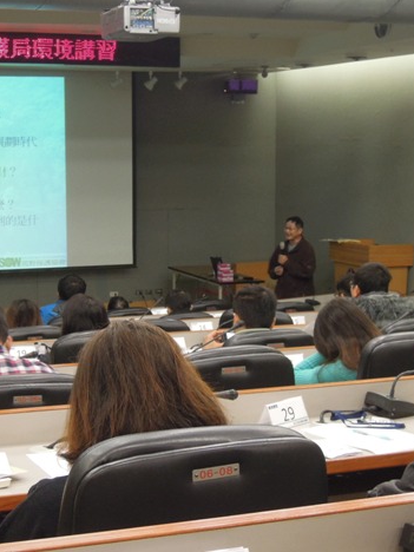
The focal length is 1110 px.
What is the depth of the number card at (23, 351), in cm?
583.4
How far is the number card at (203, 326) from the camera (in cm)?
741.2
